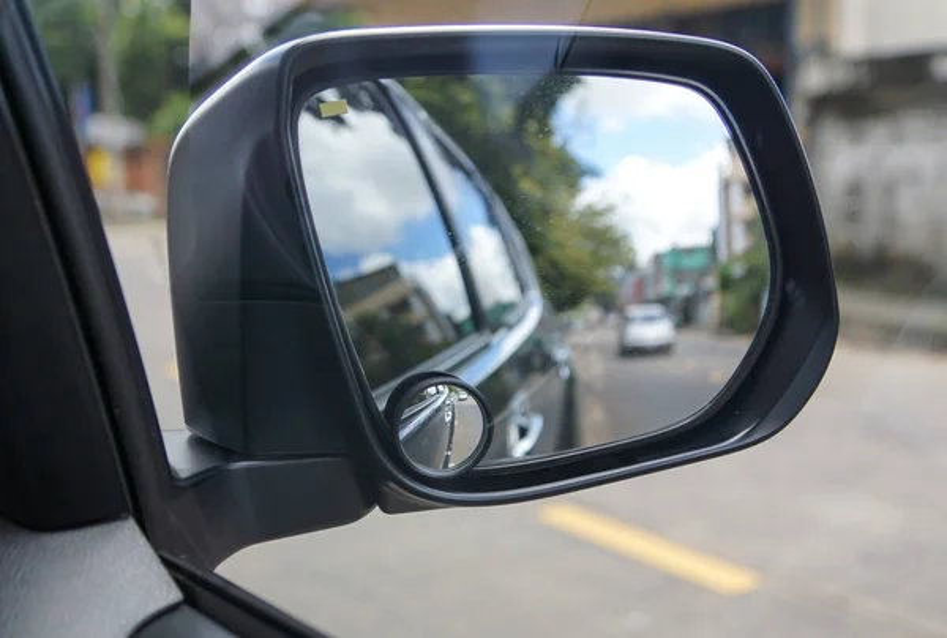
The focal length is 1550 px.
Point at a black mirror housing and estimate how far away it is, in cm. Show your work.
Location: (295, 311)
Edge pixels: (172, 273), (826, 245)
Size in the image = √((826 − 172)² + (273 − 245)²) = 655 px
Actual size ≈ 22.8 cm
Depth = focal length × actual size / size in the image = 1550 × 22.8 / 655 = 54.0 cm
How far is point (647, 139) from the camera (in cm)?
63.4
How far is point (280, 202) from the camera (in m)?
0.518
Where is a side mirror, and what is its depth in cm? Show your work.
Location: (357, 316)
Edge pixels: (172, 264), (826, 259)
Size in the image = √((826 − 172)² + (264 − 259)²) = 654 px
Actual size ≈ 23.9 cm
Depth = focal length × actual size / size in the image = 1550 × 23.9 / 654 = 56.6 cm
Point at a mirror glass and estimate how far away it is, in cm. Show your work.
Location: (539, 245)
Edge pixels: (302, 165), (756, 321)
Size in the image = √((756 − 302)² + (321 − 165)²) = 480 px
Actual size ≈ 20.6 cm
Depth = focal length × actual size / size in the image = 1550 × 20.6 / 480 = 66.5 cm
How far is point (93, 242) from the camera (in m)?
0.521
